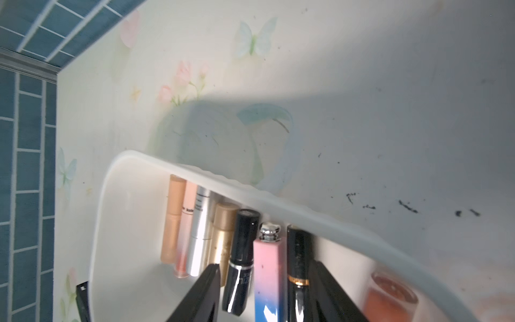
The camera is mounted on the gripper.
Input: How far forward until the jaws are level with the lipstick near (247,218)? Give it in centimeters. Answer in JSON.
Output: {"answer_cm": 4.3}
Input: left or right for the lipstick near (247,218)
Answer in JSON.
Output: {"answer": "left"}
